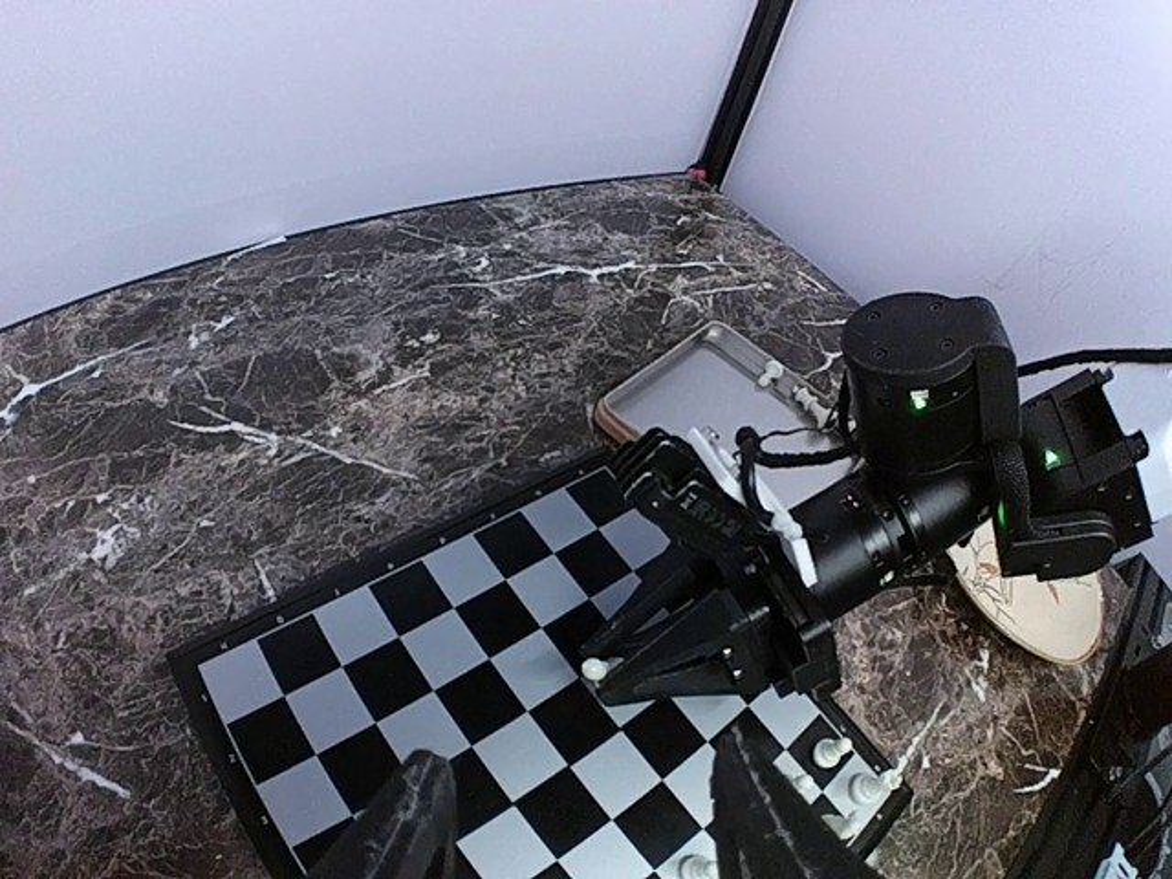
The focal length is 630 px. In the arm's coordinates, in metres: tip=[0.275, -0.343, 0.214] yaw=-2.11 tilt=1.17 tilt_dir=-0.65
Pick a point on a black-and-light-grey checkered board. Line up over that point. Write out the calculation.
Black-and-light-grey checkered board: pixel (445, 654)
Going straight down, the gripper lands at: (478, 855)
Offset right in the picture: about -0.021 m
Offset up in the picture: about 0.094 m
Picture right, in the arm's axes = (cos(yaw), sin(yaw)) = (cos(-2.11), sin(-2.11)) = (-0.513, -0.858)
Picture up, in the arm's axes = (-sin(yaw), cos(yaw)) = (0.858, -0.513)
Move = offset right * picture right + offset up * picture up = -0.021 * (-0.513, -0.858) + 0.094 * (0.858, -0.513) = (0.091, -0.030) m
Goal = tip + move = (0.275, -0.343) + (0.091, -0.030) = (0.366, -0.373) m
Distance to move = sqrt(0.091^2 + (-0.030)^2) = 0.096 m
Lined up before moving (within 0.02 m)? 0.096 >= 0.02, so no
